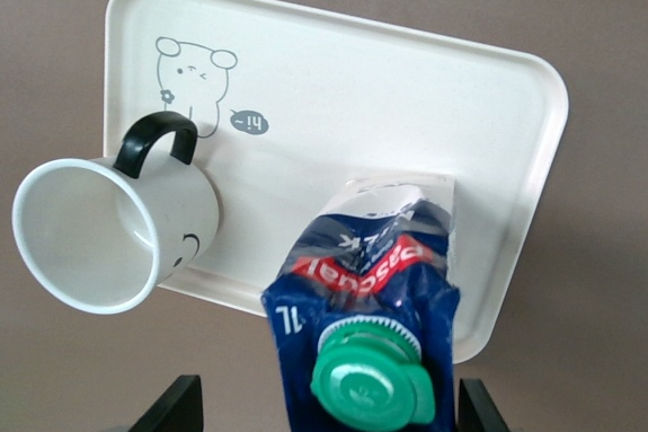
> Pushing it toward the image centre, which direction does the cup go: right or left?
Right.
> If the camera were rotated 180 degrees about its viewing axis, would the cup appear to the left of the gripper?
No.
